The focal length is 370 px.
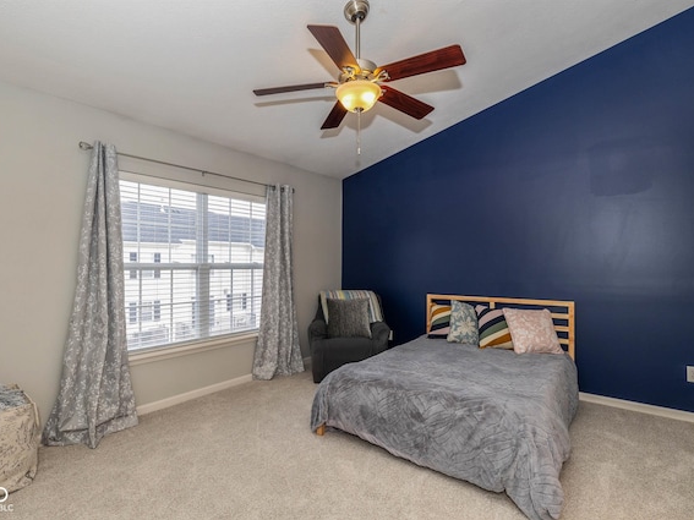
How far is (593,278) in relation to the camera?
3.39m

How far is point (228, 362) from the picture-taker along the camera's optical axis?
153 inches

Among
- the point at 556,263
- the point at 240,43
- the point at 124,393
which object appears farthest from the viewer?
the point at 556,263

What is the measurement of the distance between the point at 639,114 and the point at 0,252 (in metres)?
5.11

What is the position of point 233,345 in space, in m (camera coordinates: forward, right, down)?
(3.93, -1.22, 0.92)

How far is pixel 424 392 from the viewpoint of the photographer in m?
2.34

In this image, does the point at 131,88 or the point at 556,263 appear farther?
the point at 556,263

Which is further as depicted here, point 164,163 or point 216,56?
point 164,163

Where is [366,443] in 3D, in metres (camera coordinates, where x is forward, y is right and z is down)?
(2.64, 0.14, 1.33)

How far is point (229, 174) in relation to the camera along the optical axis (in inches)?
152

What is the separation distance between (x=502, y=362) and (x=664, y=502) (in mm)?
1190

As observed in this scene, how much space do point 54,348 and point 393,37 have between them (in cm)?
335

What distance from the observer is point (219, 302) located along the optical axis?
3.84 m

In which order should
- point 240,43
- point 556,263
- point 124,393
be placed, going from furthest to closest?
point 556,263, point 124,393, point 240,43

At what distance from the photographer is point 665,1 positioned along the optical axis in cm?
281

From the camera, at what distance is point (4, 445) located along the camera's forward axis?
206 cm

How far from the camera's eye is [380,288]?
16.0ft

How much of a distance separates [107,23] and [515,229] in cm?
374

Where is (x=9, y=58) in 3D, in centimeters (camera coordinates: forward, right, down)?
(230, -212, -127)

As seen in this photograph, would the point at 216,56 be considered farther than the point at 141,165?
No

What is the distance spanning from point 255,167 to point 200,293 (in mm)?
1511

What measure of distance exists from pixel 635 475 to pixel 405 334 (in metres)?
2.66

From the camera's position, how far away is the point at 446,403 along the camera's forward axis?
7.32 feet
